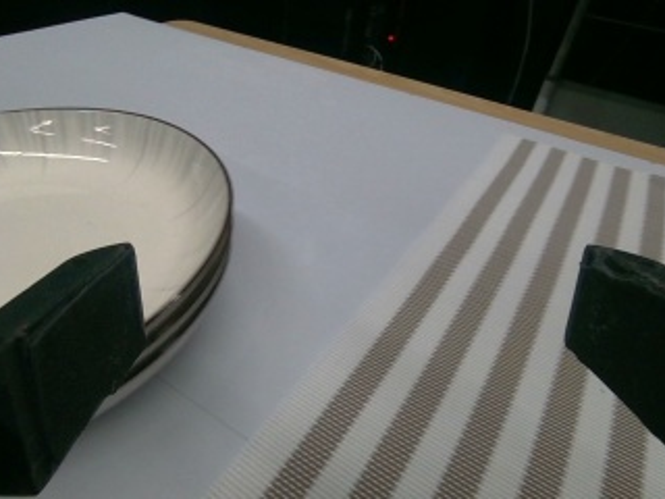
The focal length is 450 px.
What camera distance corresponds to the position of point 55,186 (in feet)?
0.753

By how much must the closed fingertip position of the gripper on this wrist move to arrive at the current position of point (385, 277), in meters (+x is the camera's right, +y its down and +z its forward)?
(0.021, 0.007, 0.110)

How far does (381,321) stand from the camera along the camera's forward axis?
0.656 ft

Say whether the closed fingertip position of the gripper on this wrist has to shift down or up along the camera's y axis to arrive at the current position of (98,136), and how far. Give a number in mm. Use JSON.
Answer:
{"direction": "up", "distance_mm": 65}

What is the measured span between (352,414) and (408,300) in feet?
0.215

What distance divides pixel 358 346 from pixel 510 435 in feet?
0.210

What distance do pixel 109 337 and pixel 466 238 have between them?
0.210 metres

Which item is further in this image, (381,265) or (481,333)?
(381,265)

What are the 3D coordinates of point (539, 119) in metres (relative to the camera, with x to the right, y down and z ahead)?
(0.195, -0.123, 0.431)

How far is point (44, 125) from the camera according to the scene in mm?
226

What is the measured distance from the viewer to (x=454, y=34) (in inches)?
63.30

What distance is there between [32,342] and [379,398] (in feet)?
0.439

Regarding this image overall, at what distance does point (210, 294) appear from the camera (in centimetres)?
15.8

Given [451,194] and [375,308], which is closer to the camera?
[375,308]

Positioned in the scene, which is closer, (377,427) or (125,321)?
(125,321)

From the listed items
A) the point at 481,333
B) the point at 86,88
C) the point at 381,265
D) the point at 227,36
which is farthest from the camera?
the point at 227,36

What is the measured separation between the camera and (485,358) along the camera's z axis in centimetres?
18.8

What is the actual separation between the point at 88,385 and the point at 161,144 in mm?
177

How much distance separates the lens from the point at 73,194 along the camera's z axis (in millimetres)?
228

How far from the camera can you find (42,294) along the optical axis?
6.6 centimetres

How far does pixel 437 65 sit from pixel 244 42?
51.60 inches

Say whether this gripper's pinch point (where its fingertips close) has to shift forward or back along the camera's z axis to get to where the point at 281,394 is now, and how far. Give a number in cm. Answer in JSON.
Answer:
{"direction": "forward", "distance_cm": 5.5}

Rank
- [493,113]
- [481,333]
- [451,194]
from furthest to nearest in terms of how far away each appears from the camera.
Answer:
1. [493,113]
2. [451,194]
3. [481,333]

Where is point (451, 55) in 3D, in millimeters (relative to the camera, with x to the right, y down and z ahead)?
(430, -701, 1640)

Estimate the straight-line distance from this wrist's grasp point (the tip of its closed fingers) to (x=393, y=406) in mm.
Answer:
77

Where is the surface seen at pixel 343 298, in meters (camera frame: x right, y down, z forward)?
(0.005, 0.023, 0.209)

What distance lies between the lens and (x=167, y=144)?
222 millimetres
